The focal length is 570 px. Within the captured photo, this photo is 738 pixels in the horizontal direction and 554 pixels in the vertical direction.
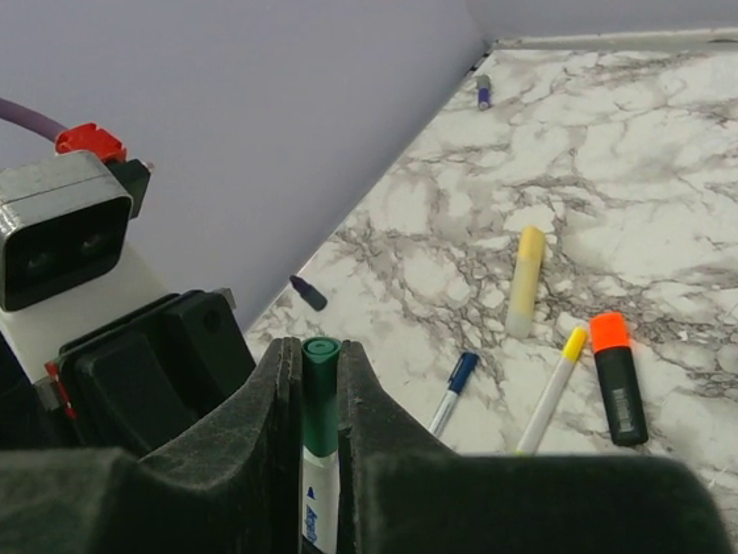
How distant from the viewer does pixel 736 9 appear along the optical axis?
0.60 m

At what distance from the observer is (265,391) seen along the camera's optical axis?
4.07 inches

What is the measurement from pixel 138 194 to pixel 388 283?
1.580 feet

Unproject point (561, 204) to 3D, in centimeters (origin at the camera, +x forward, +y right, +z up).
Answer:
(58.7, 19.4, 7.3)

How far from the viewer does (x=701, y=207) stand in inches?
19.57

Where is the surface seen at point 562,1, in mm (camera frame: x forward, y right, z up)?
(744, 248, 354)

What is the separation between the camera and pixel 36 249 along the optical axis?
0.518 feet

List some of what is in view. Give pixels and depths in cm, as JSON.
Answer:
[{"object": "yellow pen", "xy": [526, 280], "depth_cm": 53.2}, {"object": "yellow-ended pen", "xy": [555, 387], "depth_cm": 46.3}, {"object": "blue-ended pen", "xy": [451, 387], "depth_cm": 51.8}, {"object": "green cap", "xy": [320, 402], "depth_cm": 12.9}]

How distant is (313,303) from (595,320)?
337 millimetres

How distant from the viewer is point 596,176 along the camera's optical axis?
1.908 feet

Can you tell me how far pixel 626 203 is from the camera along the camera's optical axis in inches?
21.32

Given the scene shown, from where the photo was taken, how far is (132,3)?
2.018ft

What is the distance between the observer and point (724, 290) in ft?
1.45

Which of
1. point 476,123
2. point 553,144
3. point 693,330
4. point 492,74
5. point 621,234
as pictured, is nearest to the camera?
point 693,330

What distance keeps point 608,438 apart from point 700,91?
37.0 cm

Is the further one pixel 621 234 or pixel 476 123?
pixel 476 123

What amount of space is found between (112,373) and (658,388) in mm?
389

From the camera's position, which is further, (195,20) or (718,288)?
(195,20)
